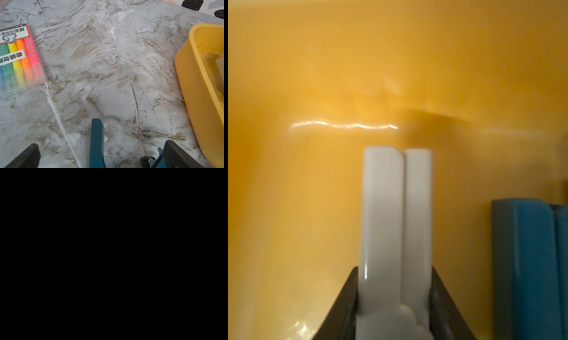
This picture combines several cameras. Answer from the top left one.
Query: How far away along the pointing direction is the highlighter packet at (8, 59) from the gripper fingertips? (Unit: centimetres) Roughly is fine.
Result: 15cm
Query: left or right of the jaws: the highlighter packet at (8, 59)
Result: Left
